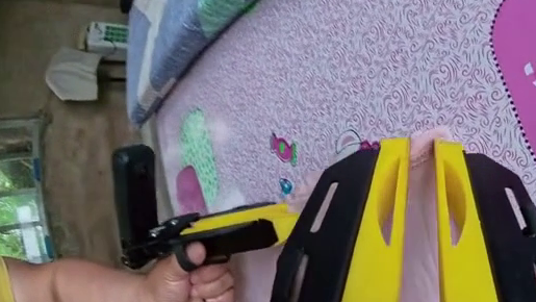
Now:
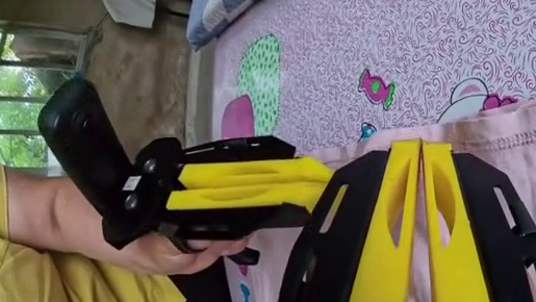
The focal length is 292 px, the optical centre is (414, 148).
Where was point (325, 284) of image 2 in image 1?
on the gripper
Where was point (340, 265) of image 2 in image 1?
on the gripper
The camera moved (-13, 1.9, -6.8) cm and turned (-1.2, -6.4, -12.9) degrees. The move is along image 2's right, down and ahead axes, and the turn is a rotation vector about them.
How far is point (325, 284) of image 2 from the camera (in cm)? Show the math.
Same point in image 1: it moves with the camera, so can't triangulate
Depth ≈ 6.5 cm
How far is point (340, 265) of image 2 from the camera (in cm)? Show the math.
Same point in image 1: it moves with the camera, so can't triangulate
Depth ≈ 7.0 cm
